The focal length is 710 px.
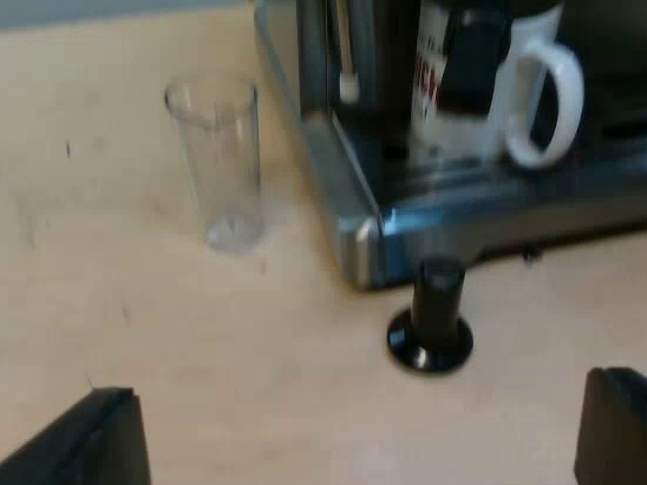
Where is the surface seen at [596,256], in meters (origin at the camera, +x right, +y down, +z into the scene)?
(0.180, 0.009, 0.470)

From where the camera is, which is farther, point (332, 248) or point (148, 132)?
point (148, 132)

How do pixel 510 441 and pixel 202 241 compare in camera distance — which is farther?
pixel 202 241

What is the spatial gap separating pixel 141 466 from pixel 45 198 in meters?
0.434

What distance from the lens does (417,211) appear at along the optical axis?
1.379 feet

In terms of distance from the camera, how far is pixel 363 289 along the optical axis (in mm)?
447

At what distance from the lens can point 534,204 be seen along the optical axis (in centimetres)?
43.2

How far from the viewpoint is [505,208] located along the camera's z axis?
42.8 centimetres

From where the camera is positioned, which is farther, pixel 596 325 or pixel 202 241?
pixel 202 241

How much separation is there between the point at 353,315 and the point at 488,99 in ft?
0.636

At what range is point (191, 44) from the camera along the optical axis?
2.181ft

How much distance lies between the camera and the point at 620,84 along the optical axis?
1.692ft

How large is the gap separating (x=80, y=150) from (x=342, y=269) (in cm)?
24.2

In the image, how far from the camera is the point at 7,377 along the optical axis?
1.319 feet

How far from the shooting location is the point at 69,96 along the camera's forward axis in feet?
1.984

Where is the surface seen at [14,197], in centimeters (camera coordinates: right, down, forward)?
(-21.6, -3.1, 51.3)

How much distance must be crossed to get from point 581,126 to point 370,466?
269 millimetres

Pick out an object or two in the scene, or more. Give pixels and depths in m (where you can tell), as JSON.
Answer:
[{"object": "espresso machine", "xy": [360, 223], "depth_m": 0.416}, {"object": "tamper", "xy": [430, 318], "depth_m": 0.377}, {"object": "measuring glass", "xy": [217, 158]}, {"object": "mug", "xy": [516, 52]}, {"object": "pale table", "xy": [93, 276], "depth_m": 0.457}]
